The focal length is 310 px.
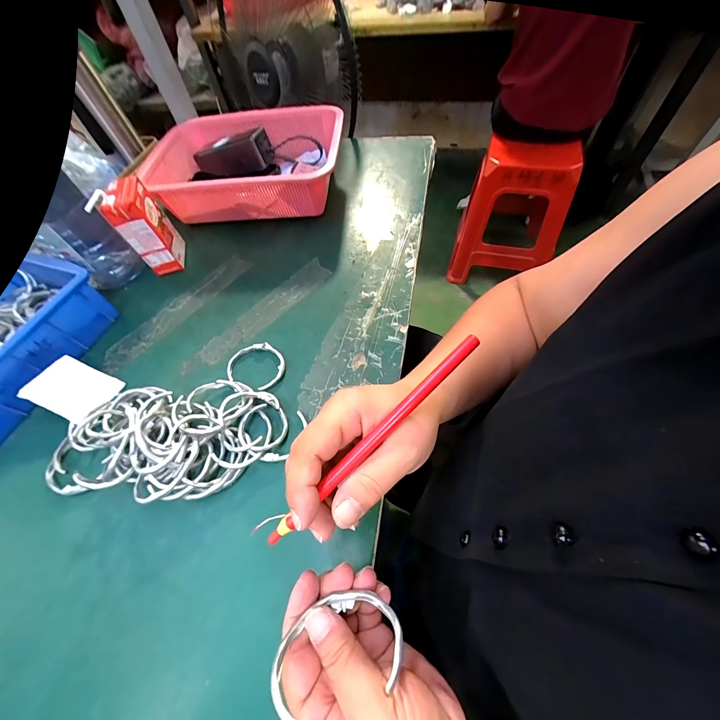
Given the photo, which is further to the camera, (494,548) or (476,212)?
(476,212)

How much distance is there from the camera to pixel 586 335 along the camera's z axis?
0.636 feet

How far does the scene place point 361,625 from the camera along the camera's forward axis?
20.1cm

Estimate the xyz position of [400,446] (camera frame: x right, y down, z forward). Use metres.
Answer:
(0.023, 0.050, 0.181)

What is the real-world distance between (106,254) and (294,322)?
0.30m

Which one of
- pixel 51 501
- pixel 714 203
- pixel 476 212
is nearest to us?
pixel 714 203

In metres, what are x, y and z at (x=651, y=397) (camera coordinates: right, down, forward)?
(0.141, 0.018, 0.151)

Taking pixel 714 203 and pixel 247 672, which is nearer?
pixel 714 203

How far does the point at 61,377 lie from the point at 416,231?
0.47 meters

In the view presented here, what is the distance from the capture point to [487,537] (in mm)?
201

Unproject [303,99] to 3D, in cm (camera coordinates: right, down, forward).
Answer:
(-10.6, -48.8, 58.4)

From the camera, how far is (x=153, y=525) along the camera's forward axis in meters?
0.28

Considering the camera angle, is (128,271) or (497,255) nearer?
(128,271)

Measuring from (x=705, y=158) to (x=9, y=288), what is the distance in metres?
0.72

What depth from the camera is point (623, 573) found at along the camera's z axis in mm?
131

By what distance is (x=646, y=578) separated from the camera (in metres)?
0.13

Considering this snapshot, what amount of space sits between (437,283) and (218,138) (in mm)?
986

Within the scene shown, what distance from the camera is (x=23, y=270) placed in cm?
41.5

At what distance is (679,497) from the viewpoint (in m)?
0.13

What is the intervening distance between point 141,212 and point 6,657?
1.432 ft

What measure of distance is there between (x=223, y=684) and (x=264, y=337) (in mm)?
306

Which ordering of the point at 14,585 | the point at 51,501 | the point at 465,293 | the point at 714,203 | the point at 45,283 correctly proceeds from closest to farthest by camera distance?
1. the point at 714,203
2. the point at 14,585
3. the point at 51,501
4. the point at 45,283
5. the point at 465,293

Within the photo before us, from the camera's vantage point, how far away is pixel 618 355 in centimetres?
17.0
